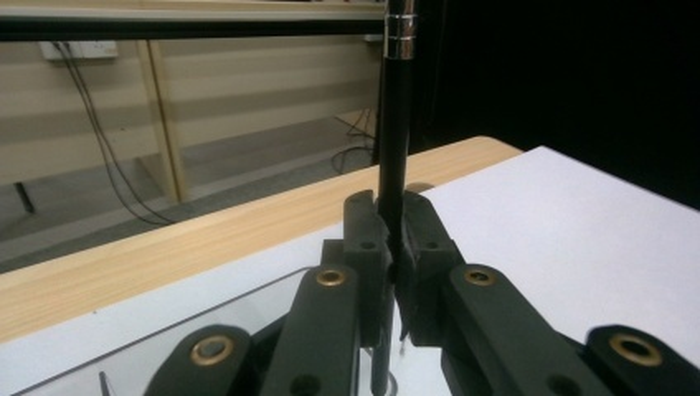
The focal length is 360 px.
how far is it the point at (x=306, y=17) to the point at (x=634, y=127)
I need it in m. 0.888 m.
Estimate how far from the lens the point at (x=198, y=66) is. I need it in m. 1.222 m.
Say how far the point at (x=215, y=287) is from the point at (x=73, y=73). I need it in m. 1.070 m.
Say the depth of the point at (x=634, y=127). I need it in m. 0.841 m.
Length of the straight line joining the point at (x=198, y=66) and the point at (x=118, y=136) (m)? 0.348 m.
